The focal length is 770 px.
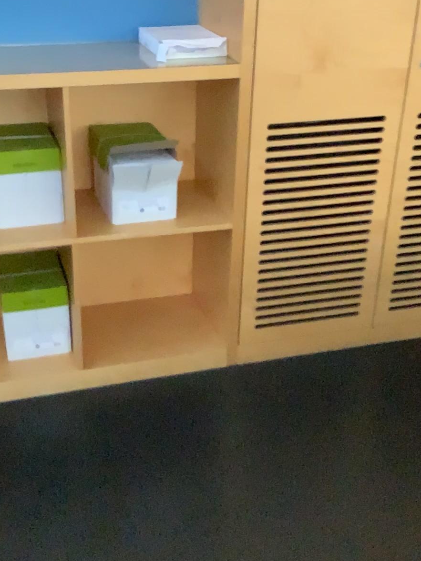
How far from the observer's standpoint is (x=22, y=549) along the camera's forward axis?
1.97 meters

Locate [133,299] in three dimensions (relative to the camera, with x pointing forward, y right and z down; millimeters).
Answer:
(3015, -303, 75)

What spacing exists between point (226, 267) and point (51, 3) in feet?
3.48

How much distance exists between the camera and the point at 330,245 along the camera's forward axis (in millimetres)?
2706

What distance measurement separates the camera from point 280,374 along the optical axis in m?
2.73

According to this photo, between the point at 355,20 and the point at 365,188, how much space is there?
571mm

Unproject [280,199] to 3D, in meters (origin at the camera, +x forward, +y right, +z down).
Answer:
(2.57, 0.23, -0.27)

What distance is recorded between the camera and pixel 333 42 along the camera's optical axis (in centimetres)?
236

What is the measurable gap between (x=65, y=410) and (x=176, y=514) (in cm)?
58

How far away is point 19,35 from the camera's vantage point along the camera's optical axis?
2.47 m

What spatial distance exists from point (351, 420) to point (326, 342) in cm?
42

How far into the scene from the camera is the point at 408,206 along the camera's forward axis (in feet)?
8.98

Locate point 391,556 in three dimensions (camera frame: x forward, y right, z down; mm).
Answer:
(2008, 462, 709)

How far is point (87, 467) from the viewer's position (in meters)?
2.27

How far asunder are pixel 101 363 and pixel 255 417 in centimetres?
57

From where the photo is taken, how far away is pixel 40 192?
2.42 metres

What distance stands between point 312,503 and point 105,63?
1.49m

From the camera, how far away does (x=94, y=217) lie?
2.62 m
